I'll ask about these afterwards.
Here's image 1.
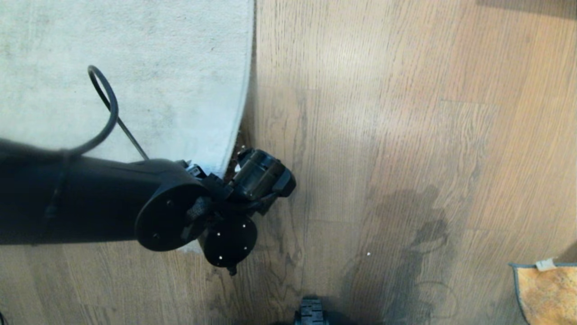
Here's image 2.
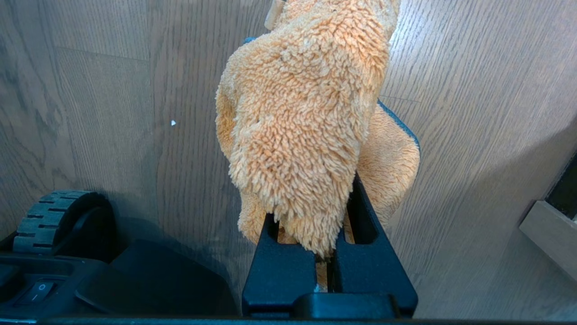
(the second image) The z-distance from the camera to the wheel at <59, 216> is 382 millimetres.
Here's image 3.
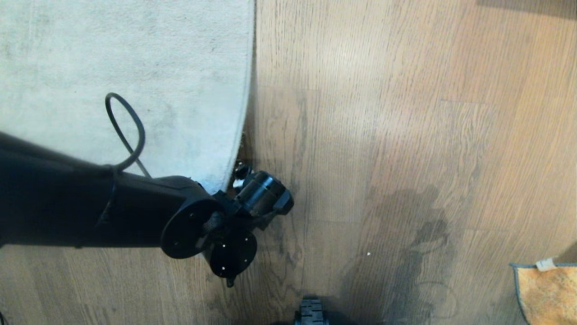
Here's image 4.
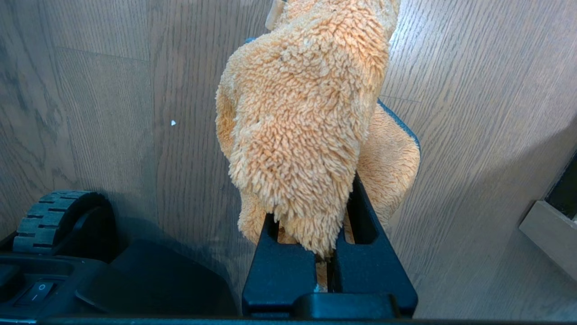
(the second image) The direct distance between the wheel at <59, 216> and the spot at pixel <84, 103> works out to 164 millimetres.
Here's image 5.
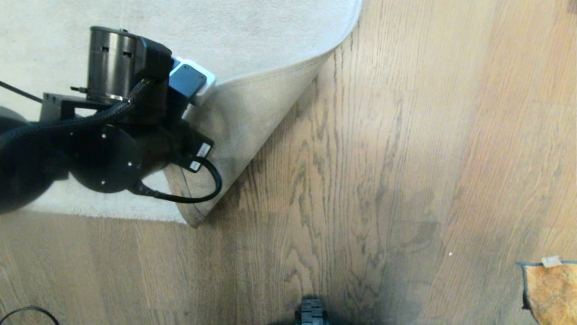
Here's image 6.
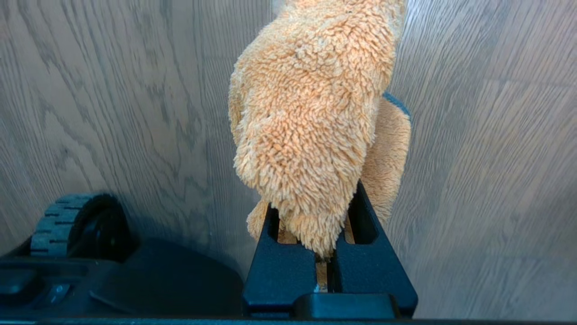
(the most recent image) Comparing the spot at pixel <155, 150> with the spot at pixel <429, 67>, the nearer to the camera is the spot at pixel <429, 67>.
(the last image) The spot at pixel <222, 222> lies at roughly 519 millimetres from the camera.
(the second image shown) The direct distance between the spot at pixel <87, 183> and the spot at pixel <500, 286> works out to 739 millimetres.
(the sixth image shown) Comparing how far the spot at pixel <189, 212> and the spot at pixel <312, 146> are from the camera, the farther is the spot at pixel <189, 212>.
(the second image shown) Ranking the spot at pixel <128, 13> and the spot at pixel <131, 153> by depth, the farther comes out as the spot at pixel <131, 153>.
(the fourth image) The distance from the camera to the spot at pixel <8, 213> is 507 millimetres.
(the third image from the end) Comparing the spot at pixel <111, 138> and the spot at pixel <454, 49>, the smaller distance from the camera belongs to the spot at pixel <454, 49>.
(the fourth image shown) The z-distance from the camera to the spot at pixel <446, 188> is 445 millimetres.
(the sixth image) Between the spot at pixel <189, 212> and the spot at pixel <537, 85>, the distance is 568 millimetres.
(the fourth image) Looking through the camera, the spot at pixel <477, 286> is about 516 millimetres away.
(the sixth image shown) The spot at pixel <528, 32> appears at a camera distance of 364 millimetres.
